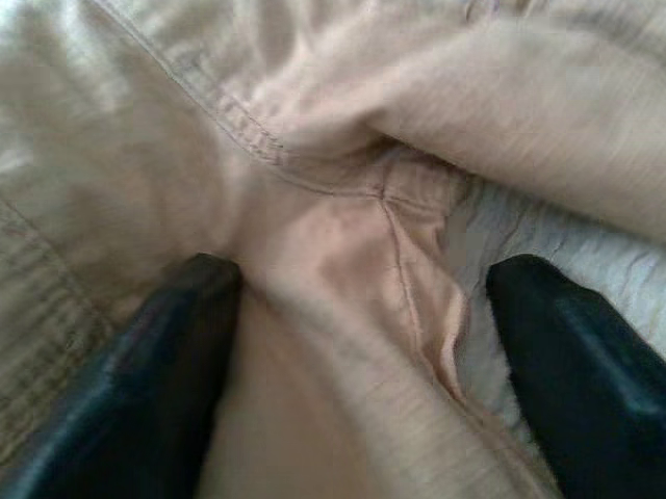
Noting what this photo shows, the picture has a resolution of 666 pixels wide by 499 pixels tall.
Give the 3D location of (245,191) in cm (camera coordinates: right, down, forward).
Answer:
(-2.0, -1.2, 10.0)

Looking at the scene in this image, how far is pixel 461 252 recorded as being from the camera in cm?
10.1

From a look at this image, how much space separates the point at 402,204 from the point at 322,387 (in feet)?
0.155

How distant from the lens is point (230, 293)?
0.086m

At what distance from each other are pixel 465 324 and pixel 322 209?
0.041m

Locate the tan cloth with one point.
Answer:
(354, 261)

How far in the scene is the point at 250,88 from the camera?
0.333ft

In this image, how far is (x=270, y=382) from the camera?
0.083 m

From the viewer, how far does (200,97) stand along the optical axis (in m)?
0.099

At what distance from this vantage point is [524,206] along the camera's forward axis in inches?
4.00

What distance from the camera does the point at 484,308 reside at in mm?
95

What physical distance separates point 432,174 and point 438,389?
4.8cm

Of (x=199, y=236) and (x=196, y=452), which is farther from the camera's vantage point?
(x=199, y=236)

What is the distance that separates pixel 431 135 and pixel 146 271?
64 millimetres

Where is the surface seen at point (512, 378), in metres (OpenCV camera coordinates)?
(0.035, 0.026, 0.080)

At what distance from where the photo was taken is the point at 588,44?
74 mm
